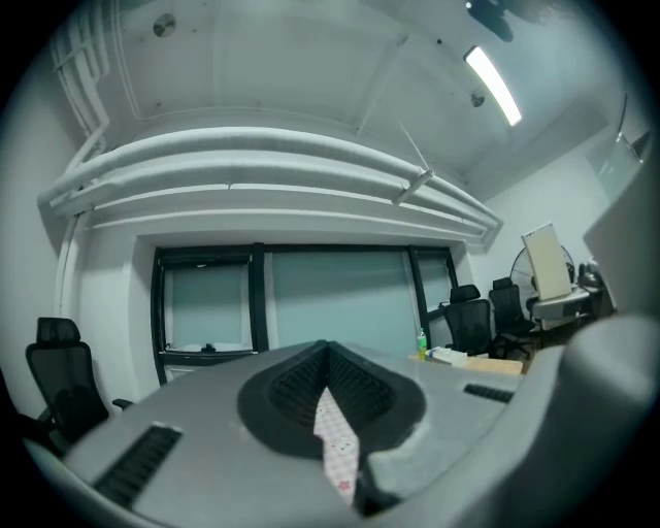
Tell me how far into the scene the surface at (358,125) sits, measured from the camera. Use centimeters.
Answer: 151.2 centimeters
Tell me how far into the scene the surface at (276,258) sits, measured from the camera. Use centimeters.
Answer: 132.0 centimeters
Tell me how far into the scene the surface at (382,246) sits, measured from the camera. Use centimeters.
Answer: 167.8 centimeters
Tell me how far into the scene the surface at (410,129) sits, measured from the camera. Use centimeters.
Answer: 167.3 centimeters
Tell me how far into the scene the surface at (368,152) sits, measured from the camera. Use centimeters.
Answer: 76.2 centimeters
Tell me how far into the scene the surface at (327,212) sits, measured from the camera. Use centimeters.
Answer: 123.3 centimeters
